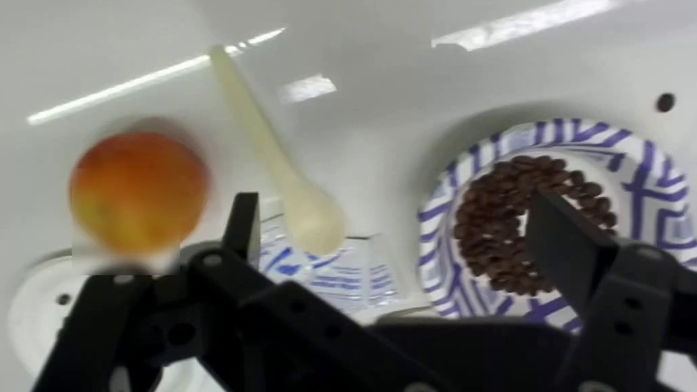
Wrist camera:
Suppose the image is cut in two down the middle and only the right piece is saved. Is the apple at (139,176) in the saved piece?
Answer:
no
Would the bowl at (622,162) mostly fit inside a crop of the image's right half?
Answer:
yes
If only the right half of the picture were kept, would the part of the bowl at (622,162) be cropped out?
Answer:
no
